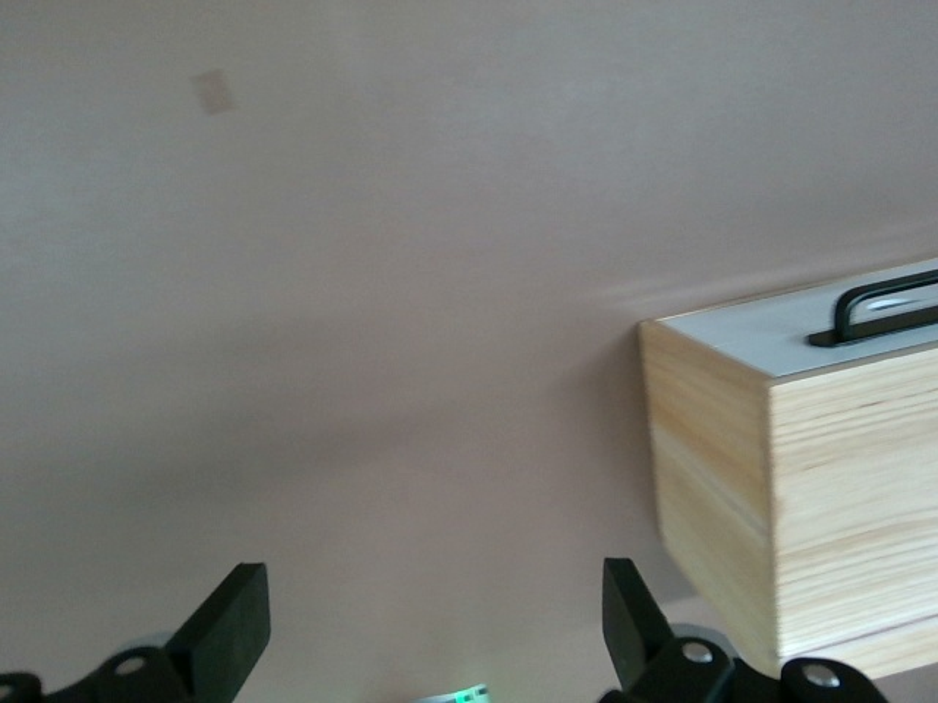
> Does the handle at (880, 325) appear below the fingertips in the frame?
No.
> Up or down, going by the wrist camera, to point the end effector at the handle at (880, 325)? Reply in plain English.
The gripper should go up.
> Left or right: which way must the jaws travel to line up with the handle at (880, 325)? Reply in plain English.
The answer is right.
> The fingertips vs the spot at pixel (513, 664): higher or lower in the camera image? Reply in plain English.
In the camera image, the fingertips appear higher than the spot at pixel (513, 664).
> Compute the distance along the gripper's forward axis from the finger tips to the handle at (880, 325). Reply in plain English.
239 mm.
